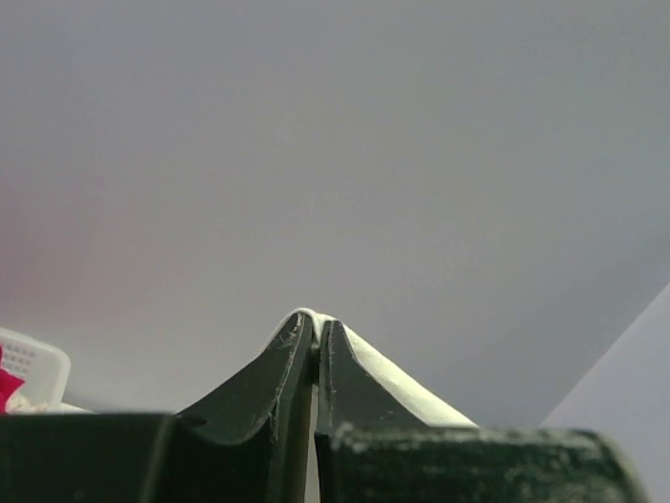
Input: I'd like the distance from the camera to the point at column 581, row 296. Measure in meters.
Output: The camera is 0.914 meters from the point at column 581, row 296.
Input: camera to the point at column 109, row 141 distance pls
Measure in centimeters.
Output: Depth: 63.1 centimeters.
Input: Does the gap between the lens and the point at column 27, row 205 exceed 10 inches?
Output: yes
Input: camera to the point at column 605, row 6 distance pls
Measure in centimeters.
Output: Looks like 67.8 centimeters.
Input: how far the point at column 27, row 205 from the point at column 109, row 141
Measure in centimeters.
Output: I'd say 14.3 centimeters.
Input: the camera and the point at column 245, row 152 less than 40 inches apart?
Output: yes
